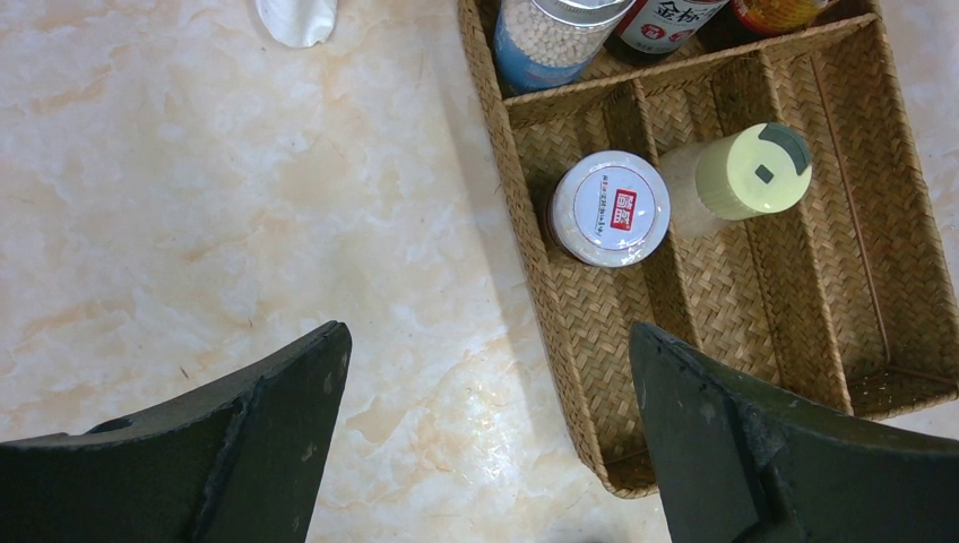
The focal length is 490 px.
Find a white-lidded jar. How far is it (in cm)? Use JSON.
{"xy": [607, 208], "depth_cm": 25.6}
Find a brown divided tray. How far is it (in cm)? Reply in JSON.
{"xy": [808, 296], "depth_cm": 31.8}
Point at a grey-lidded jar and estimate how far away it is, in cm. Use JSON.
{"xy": [551, 31], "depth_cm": 22.3}
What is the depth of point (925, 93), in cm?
37.5
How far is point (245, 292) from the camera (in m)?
0.336
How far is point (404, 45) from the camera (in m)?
0.343
